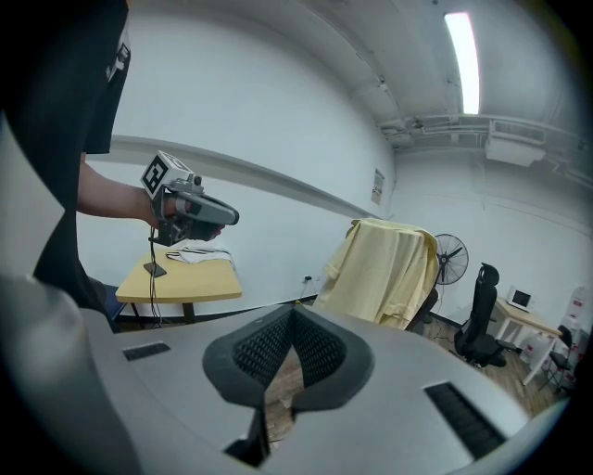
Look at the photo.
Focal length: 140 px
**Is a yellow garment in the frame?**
yes

